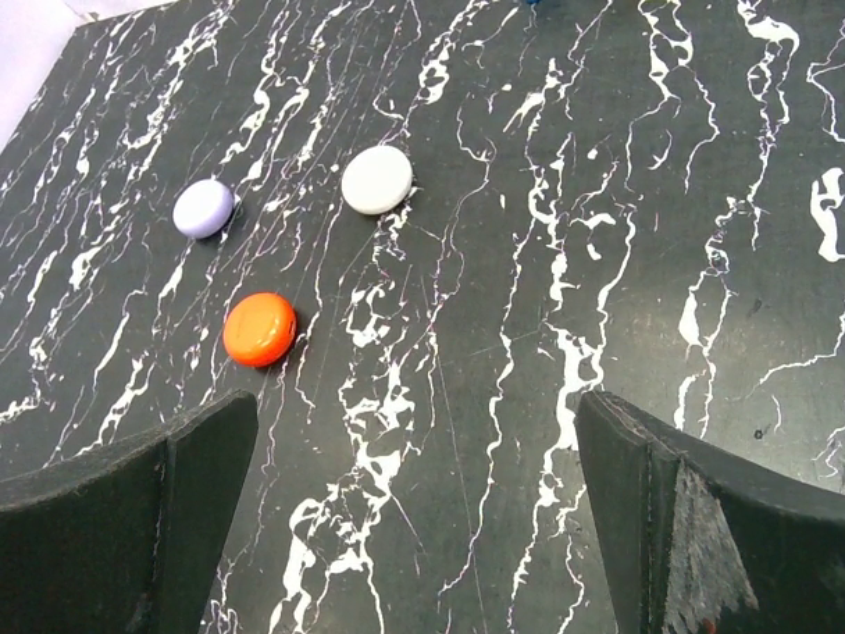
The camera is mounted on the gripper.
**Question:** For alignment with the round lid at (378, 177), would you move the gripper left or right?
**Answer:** Left.

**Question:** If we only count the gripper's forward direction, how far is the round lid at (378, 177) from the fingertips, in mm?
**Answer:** 226 mm.

